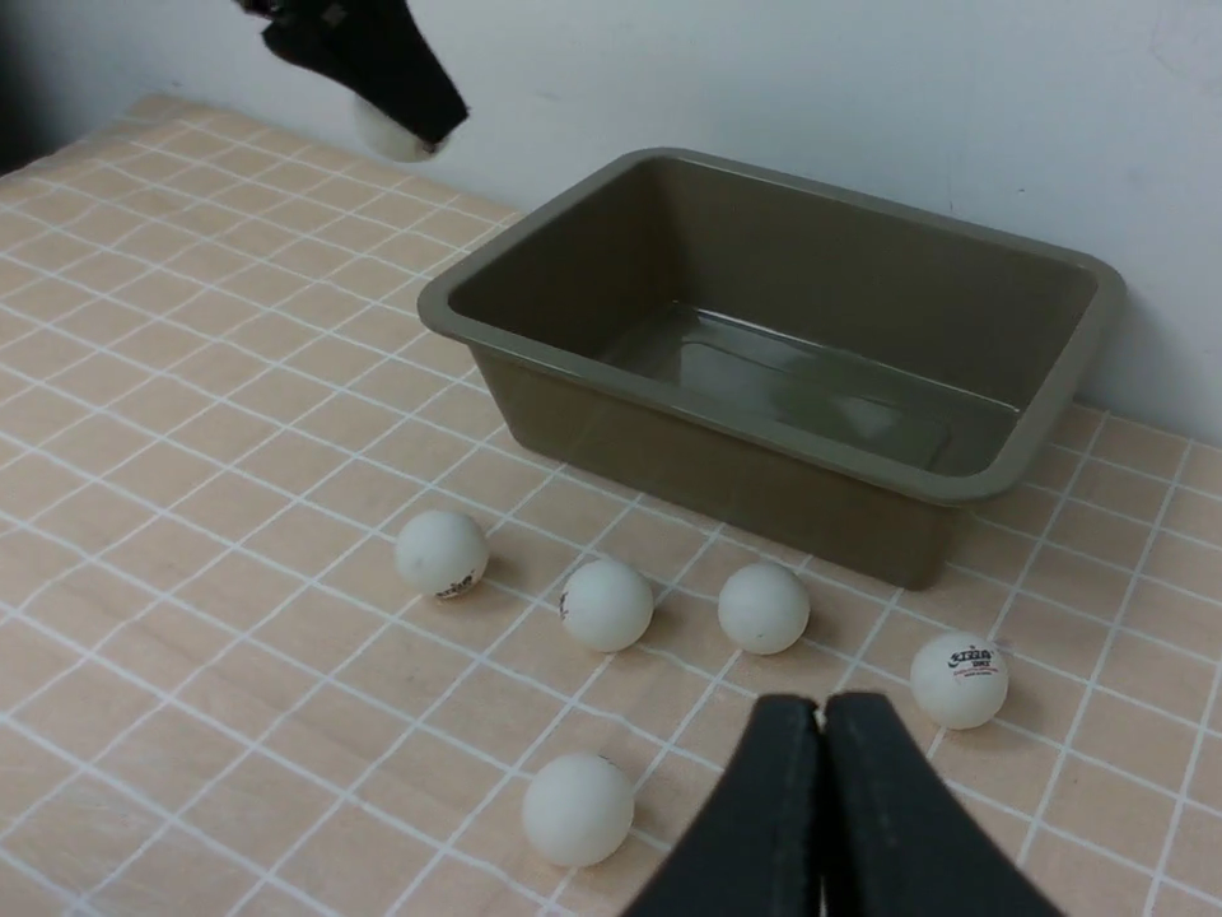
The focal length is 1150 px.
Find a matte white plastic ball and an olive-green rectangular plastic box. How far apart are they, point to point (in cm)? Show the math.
Matte white plastic ball: pixel (582, 794), depth ≈ 41.1 cm
Olive-green rectangular plastic box: pixel (796, 352), depth ≈ 69.5 cm
Offset across the image ≈ 20.4 cm
Depth offset = 69.5 − 41.1 = 28.4 cm
Straight-line distance = √(offset across the image² + depth offset²) = √(20.4² + 28.4²) = 35.0 cm
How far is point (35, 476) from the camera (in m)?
0.582
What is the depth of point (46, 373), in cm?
65.0
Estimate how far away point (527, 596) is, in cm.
53.2
